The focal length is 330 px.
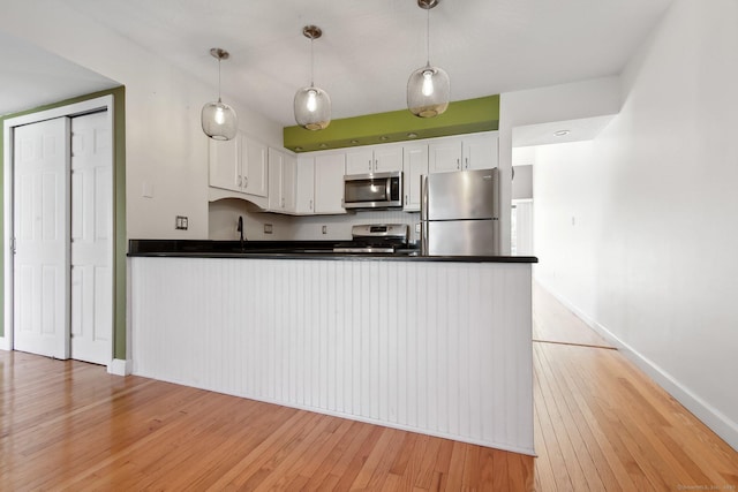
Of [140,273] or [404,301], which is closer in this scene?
[404,301]

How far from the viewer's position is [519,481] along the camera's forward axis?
4.33 feet

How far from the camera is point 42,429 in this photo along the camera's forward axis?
1701 mm

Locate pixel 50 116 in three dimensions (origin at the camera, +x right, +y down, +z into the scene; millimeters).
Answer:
(-2587, -1048, 2711)

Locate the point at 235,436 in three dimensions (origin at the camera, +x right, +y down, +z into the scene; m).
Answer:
(-0.66, 0.94, 1.65)

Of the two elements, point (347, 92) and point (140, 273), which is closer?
point (140, 273)

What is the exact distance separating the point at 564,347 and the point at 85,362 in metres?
4.06

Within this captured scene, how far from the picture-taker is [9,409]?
1.90m

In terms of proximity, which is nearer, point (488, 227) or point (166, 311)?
point (166, 311)

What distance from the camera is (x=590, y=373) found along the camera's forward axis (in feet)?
8.01

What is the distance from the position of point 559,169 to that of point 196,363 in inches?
211

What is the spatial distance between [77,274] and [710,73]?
14.2ft

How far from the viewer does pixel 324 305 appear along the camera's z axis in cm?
185

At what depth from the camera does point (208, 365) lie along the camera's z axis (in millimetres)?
2168

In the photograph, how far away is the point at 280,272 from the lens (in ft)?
6.43

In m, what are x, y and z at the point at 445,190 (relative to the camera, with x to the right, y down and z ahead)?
(0.76, -0.55, 3.32)

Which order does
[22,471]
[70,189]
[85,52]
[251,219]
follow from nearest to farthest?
1. [22,471]
2. [85,52]
3. [70,189]
4. [251,219]

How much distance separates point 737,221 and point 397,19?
2.12 m

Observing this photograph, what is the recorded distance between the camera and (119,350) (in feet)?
7.95

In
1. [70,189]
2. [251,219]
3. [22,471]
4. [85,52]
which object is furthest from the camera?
[251,219]

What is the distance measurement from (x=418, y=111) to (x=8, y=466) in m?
2.52

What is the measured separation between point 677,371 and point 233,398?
2721 millimetres

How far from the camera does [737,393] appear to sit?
152 centimetres
